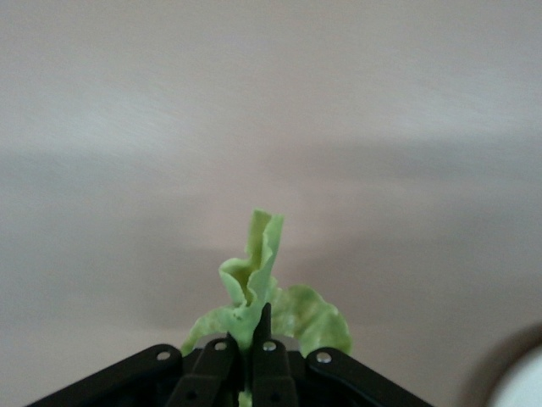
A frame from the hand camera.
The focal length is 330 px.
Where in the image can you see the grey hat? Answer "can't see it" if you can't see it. can't see it
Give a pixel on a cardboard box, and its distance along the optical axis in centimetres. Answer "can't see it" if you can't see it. can't see it
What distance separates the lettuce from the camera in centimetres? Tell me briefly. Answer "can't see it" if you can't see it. It's 13.7 centimetres away.
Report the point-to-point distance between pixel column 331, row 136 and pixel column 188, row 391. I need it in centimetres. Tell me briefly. The distance is about 20.7 centimetres.
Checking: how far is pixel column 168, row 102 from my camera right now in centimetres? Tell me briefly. Approximately 24.8 centimetres.
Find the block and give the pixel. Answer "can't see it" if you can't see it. can't see it
